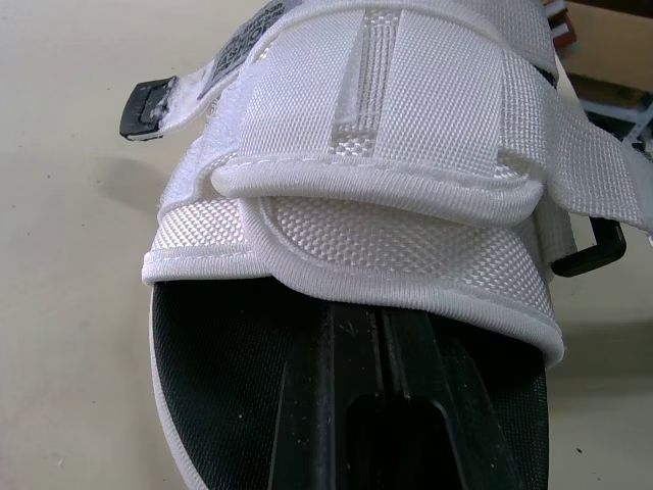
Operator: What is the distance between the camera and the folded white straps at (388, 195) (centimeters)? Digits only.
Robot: 6.7
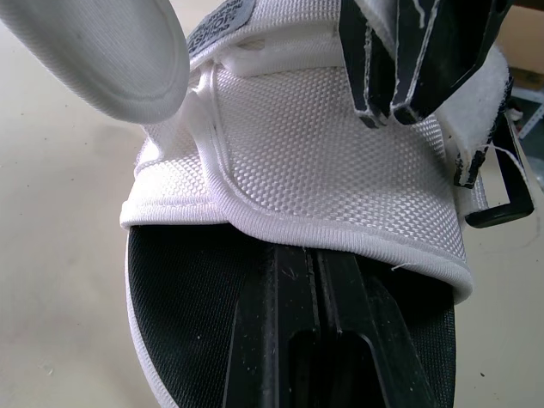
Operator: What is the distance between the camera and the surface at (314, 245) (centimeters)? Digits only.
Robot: 7.2
